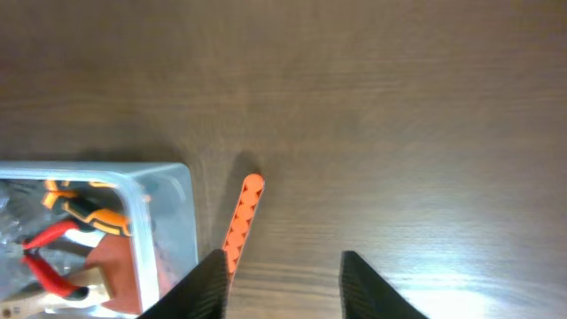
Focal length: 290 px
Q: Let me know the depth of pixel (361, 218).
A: I'd estimate 25.3 cm.
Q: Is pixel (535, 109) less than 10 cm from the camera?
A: No
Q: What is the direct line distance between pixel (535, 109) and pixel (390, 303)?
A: Roughly 25.2 cm in a straight line.
